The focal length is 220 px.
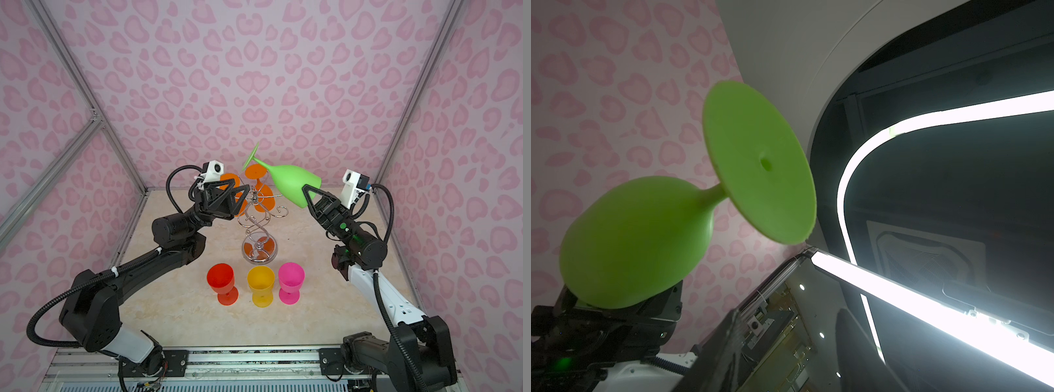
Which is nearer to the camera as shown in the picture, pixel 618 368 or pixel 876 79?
pixel 618 368

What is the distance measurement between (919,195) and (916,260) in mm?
602

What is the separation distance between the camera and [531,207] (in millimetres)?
458

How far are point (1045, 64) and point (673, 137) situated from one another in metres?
2.139

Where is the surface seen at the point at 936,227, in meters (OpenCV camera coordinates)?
(1.180, 0.245, 1.832)

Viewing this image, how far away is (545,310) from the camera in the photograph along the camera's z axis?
0.227 meters

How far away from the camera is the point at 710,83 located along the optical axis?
2.211ft

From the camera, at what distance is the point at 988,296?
0.462m

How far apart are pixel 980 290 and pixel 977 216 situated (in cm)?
154.1

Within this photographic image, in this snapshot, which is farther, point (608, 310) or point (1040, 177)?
point (1040, 177)

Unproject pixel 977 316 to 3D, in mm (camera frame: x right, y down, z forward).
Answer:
(409, 250, 495)

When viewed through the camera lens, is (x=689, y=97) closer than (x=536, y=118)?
No

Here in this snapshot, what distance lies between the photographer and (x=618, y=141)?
544mm

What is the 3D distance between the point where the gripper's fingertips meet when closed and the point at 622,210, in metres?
0.138

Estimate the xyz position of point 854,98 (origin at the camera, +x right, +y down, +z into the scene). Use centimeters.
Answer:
(60.7, -91.0, 220.5)

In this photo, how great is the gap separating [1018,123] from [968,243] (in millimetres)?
824

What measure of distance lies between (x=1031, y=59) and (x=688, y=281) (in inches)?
88.55

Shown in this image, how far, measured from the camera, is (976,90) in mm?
1687

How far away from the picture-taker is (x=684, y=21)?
0.607 metres

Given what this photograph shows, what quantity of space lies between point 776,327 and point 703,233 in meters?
0.651

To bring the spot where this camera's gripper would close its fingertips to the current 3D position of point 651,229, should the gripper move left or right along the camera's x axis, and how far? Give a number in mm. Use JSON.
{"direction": "left", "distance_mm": 98}

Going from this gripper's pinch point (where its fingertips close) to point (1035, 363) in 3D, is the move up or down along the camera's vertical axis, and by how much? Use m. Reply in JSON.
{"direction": "down", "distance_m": 0.247}

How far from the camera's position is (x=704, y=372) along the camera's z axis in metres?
0.062

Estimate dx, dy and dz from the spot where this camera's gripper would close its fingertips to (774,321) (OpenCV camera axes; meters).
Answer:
(-0.062, 0.358, 0.668)

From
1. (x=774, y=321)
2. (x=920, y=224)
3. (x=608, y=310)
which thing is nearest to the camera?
(x=608, y=310)

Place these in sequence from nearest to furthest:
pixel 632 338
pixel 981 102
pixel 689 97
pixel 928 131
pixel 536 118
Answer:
pixel 632 338 < pixel 536 118 < pixel 689 97 < pixel 981 102 < pixel 928 131

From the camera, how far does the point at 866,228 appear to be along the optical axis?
2428 mm
